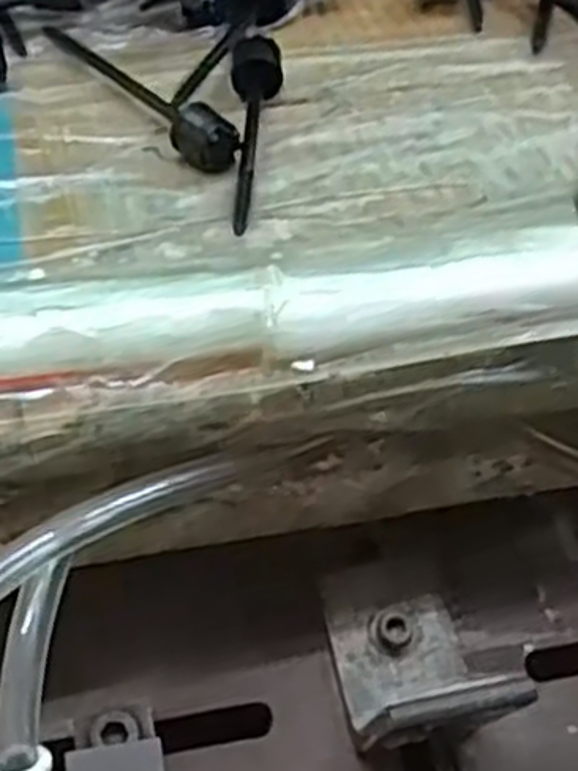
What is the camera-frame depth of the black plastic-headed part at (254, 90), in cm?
29.9
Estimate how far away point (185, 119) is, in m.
0.31
